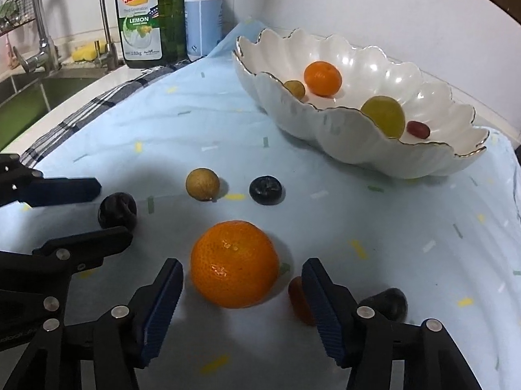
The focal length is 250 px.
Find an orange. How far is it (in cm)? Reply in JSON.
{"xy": [235, 262], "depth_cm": 11.0}
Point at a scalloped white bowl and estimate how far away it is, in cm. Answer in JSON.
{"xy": [332, 123], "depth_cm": 14.6}
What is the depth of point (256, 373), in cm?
10.0
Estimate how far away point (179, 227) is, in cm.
15.8
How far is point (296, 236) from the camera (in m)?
0.156
